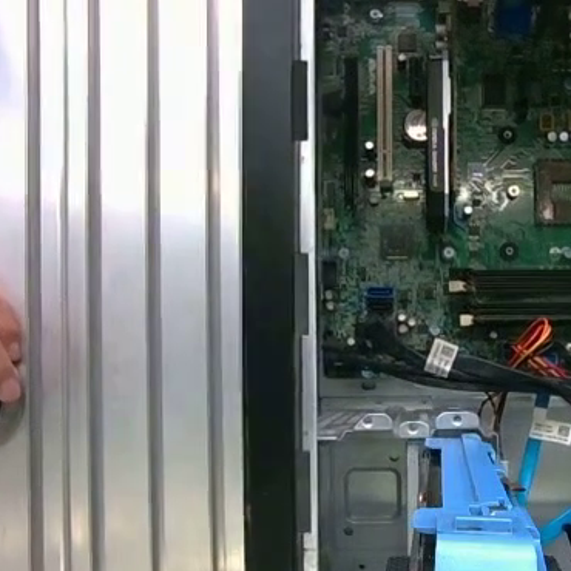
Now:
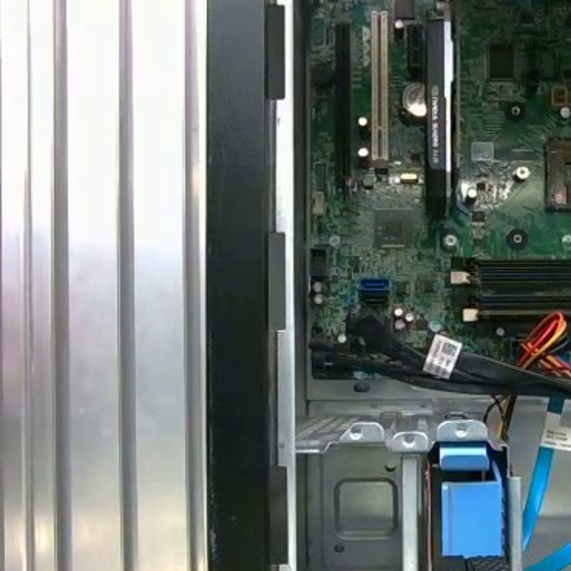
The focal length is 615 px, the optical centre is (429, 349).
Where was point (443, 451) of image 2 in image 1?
[441, 440]
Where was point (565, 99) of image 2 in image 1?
[552, 124]
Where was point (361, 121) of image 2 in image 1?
[368, 144]
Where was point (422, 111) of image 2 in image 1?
[422, 136]
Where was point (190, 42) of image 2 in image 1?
[212, 71]
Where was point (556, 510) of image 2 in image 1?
[544, 496]
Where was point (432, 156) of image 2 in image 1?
[432, 179]
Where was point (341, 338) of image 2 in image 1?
[350, 341]
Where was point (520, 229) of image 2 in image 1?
[512, 242]
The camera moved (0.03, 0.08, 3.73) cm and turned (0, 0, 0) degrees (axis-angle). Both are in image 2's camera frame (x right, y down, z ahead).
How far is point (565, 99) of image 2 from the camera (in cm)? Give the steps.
Match in image 1: (552, 124)
Lens distortion: small
With the camera's turn undone = (552, 124) rotated by (0, 0, 0) degrees = (552, 124)
Shift in y = 124 - 99 = 25 px
Pixels from centre = 124 - 349 = -225 px
Depth = (focal length × move down - pixels from centre × move ahead) / shift = (615 × 0.08 - (-225) × 3.73) / 25 = (49.2 - (-839.25)) / 25 = 888.45 / 25 = 35.5 cm
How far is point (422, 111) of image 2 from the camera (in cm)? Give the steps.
Match in image 1: (422, 136)
Lens distortion: small
With the camera's turn undone = (422, 136) rotated by (0, 0, 0) degrees = (422, 136)
Shift in y = 136 - 111 = 25 px
Pixels from centre = 136 - 349 = -213 px
Depth = (focal length × move down - pixels from centre × move ahead) / shift = (615 × 0.08 - (-213) × 3.73) / 25 = (49.2 - (-794.49)) / 25 = 843.69 / 25 = 33.7 cm
